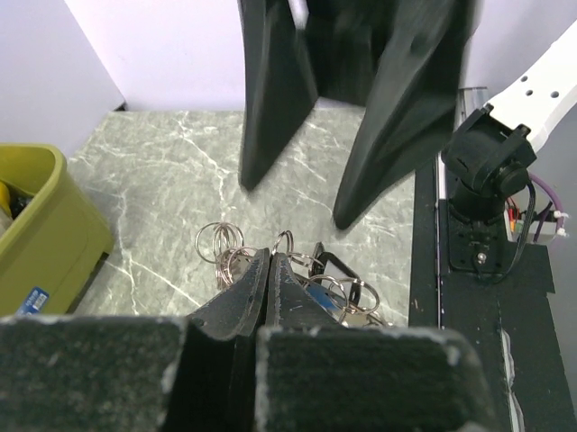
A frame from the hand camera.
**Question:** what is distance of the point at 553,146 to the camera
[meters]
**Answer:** about 0.535 meters

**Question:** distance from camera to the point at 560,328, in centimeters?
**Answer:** about 37.8 centimeters

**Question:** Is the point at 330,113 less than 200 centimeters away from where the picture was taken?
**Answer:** yep

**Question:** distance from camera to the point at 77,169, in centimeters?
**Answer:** about 71.9 centimeters

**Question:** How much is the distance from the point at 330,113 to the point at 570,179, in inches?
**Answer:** about 15.7 inches

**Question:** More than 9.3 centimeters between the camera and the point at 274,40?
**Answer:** yep

